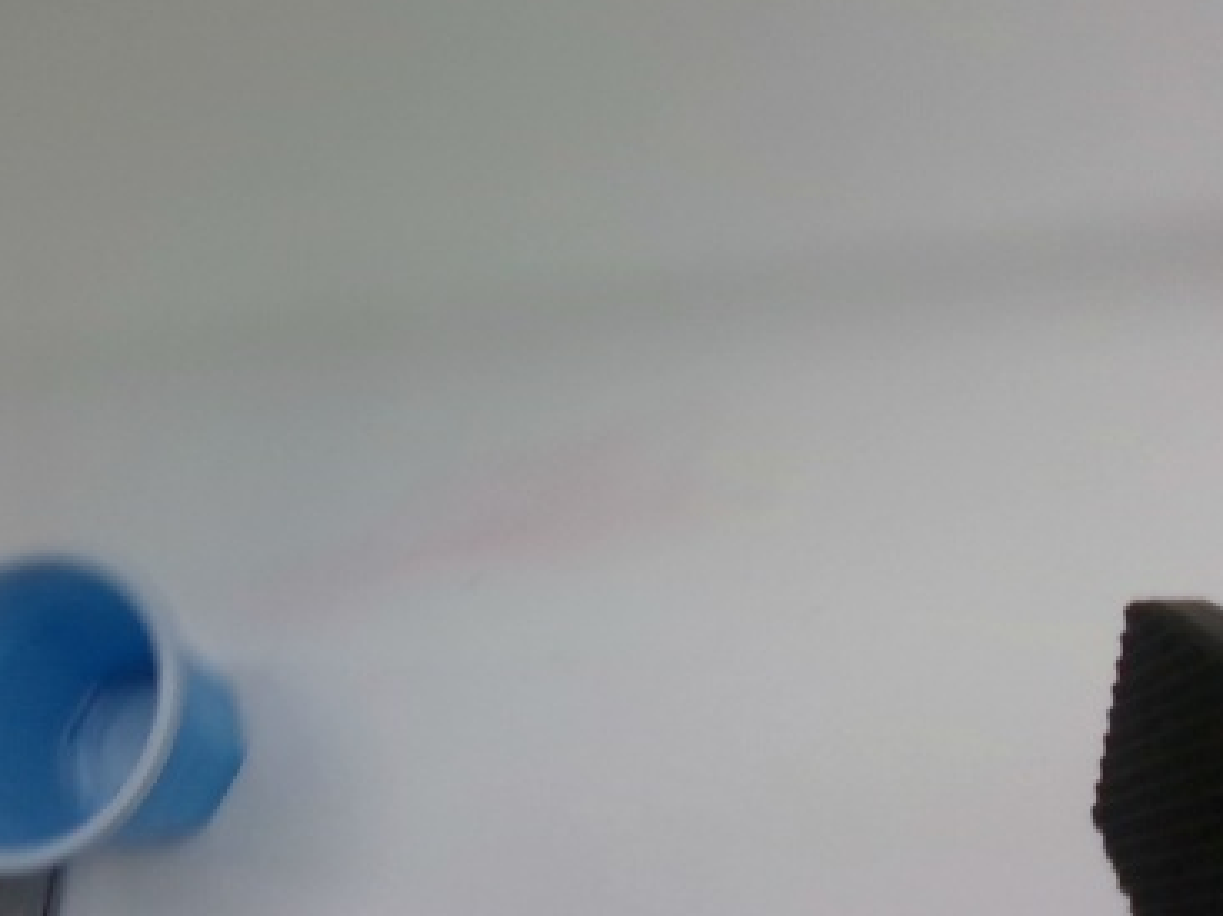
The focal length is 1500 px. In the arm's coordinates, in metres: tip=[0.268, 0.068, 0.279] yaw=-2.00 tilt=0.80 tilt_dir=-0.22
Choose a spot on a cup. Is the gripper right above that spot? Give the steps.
Cup: at (58, 731)
Going straight down, the gripper lands at: (718, 906)
Offset right in the image ≈ -0.168 m
Offset up in the image ≈ 0.043 m
Image right, in the arm's axes = (cos(yaw), sin(yaw)) = (cos(-2.00), sin(-2.00)) = (-0.416, -0.909)
Image up, in the arm's axes = (-sin(yaw), cos(yaw)) = (0.909, -0.416)
Move = offset right * image right + offset up * image up = -0.168 * (-0.416, -0.909) + 0.043 * (0.909, -0.416) = (0.109, 0.135) m
New position = tip + move = (0.268, 0.068) + (0.109, 0.135) = (0.377, 0.203) m
Distance to move = sqrt(0.109^2 + 0.135^2) = 0.174 m
Lined up (within 0.02 m)? 0.174 >= 0.02, so no
